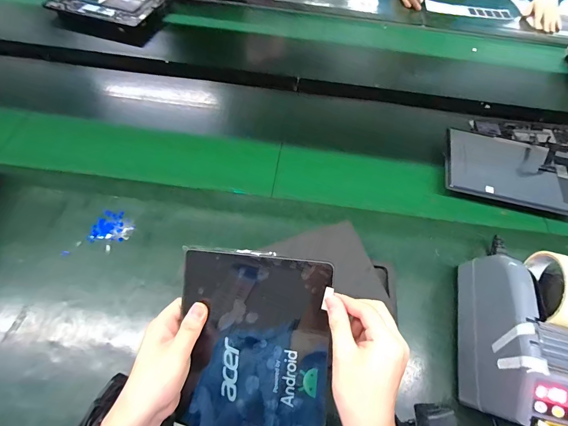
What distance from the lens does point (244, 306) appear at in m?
0.350

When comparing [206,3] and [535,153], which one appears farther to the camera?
[206,3]

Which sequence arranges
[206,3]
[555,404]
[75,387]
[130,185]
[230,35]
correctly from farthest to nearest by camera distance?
[230,35], [206,3], [130,185], [75,387], [555,404]

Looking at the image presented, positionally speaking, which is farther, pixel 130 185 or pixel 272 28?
pixel 272 28

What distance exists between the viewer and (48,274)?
1.623 ft

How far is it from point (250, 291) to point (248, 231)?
0.213 metres

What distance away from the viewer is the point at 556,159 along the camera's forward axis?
1.918 feet

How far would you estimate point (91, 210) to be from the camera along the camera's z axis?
0.559 m

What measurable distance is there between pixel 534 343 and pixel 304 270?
0.258 m

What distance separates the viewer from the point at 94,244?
0.521 m

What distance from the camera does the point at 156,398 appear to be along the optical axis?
0.318m

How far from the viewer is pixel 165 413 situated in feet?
1.112

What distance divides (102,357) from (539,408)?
517 mm

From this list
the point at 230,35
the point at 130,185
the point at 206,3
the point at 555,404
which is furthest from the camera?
the point at 230,35

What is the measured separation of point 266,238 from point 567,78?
0.929 m

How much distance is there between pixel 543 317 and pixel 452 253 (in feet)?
0.568

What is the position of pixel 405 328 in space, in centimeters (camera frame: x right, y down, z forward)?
(18.2, 17.3, 46.5)

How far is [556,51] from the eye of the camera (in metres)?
0.827

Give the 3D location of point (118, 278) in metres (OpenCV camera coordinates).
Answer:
(-0.244, 0.098, 0.493)

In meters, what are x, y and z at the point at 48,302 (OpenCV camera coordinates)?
(-0.332, 0.128, 0.479)

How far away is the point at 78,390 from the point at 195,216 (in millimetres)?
275

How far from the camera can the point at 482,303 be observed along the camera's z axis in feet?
1.330

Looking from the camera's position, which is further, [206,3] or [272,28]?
[272,28]
